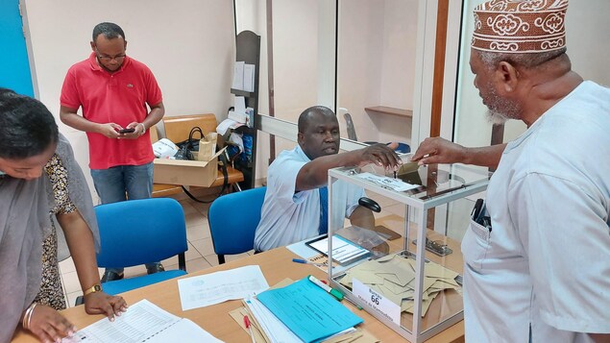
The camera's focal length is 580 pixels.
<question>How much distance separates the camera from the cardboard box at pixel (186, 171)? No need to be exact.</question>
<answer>Around 13 ft.</answer>
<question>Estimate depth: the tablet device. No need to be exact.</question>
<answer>Around 7 ft.</answer>
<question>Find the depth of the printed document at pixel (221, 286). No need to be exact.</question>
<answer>Around 7 ft.</answer>
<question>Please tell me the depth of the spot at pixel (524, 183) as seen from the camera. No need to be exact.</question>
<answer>Around 4 ft.</answer>
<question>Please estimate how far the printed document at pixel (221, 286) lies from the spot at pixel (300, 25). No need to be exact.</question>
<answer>Around 9 ft.</answer>
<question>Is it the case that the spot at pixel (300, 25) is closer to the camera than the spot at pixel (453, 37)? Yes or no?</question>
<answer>No.</answer>
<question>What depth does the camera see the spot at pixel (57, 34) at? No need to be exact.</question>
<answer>Around 13 ft.</answer>
